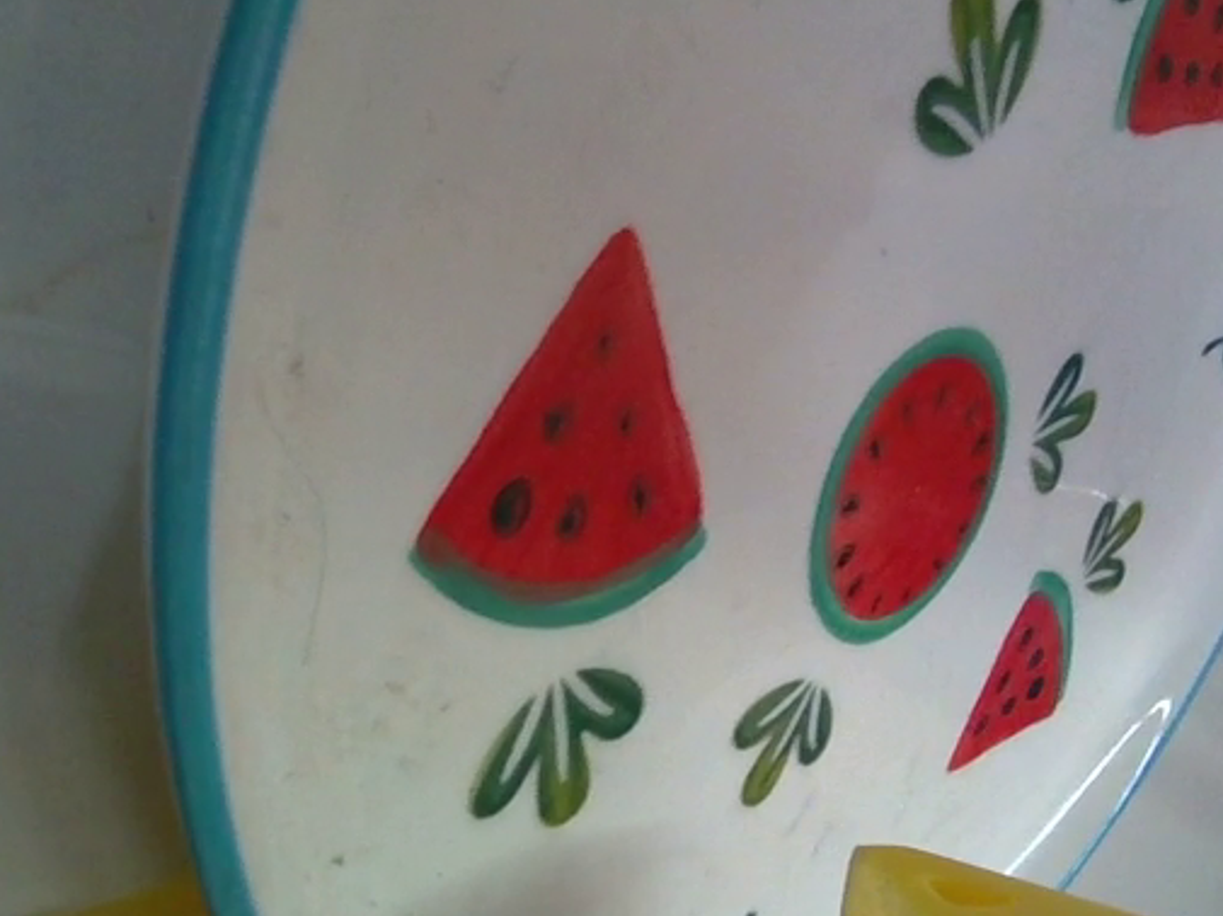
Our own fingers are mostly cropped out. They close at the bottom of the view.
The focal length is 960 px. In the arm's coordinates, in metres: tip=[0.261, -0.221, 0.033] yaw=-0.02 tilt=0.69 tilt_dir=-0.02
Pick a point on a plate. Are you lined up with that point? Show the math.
Plate: at (521, 255)
Spot straight below the gripper: (532, 847)
Offset right in the picture ≈ 0.001 m
Offset up in the picture ≈ 0.060 m
Picture right, in the arm's axes = (cos(yaw), sin(yaw)) = (cos(-0.02), sin(-0.02)) = (1.000, -0.020)
Picture up, in the arm's axes = (-sin(yaw), cos(yaw)) = (0.020, 1.000)
Move = offset right * picture right + offset up * picture up = 0.001 * (1.000, -0.020) + 0.060 * (0.020, 1.000) = (0.002, 0.060) m
New position = tip + move = (0.261, -0.221) + (0.002, 0.060) = (0.263, -0.161) m
Length of the move = sqrt(0.002^2 + 0.060^2) = 0.060 m
Lined up (within 0.02 m)? 0.060 >= 0.02, so no
